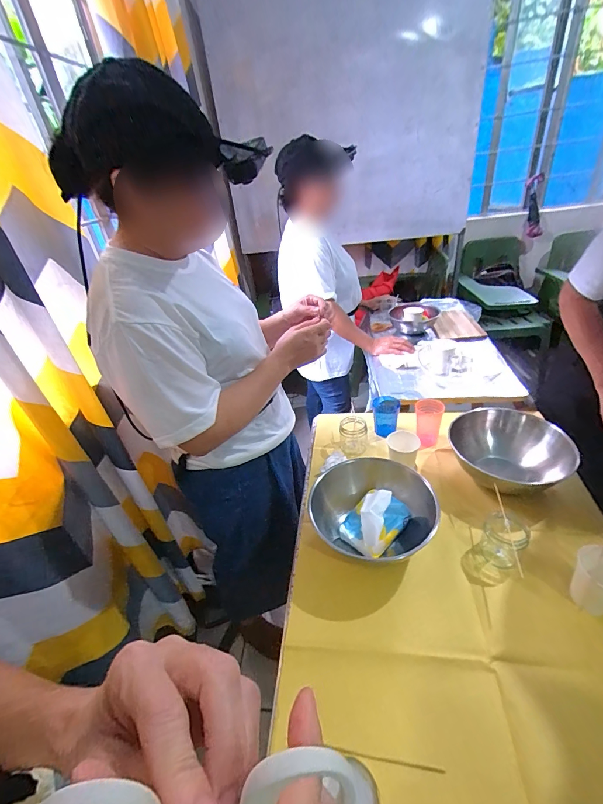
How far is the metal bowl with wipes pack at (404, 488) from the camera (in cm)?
73.3
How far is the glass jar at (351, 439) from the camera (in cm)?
93.4
